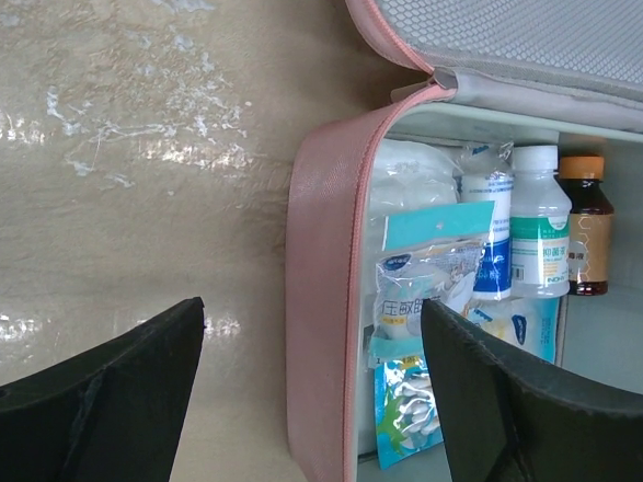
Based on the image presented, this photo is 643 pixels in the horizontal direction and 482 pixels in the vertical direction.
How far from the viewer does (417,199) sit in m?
0.239

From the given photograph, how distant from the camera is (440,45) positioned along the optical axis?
7.18 inches

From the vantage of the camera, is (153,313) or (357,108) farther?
(357,108)

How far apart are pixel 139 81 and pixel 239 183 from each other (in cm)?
6.7

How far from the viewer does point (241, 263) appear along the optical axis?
0.774 feet

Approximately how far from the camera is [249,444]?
251mm

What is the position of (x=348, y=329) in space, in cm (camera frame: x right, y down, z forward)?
(1.1, 3.7, 17.7)

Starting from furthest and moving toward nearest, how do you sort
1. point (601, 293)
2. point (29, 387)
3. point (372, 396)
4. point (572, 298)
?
point (572, 298) → point (601, 293) → point (372, 396) → point (29, 387)

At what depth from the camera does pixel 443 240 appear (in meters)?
0.239

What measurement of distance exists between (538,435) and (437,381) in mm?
60

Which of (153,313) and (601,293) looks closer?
(153,313)

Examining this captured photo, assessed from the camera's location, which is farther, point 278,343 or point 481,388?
point 278,343

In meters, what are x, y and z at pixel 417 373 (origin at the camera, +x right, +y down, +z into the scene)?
(0.062, 0.084, 0.272)

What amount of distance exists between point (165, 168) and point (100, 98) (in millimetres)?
42

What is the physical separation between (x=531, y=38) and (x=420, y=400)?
219 mm

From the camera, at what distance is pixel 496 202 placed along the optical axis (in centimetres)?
25.8

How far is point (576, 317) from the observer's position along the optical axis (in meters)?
0.336

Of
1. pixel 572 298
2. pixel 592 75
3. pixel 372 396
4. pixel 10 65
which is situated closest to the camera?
pixel 10 65

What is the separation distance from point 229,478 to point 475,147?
0.248m

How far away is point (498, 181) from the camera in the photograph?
25.7 centimetres

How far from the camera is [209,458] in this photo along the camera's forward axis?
0.242 meters

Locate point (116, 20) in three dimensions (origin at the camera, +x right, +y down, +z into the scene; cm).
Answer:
(-9.4, -10.2, 19.7)

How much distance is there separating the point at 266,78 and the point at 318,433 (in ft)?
0.607
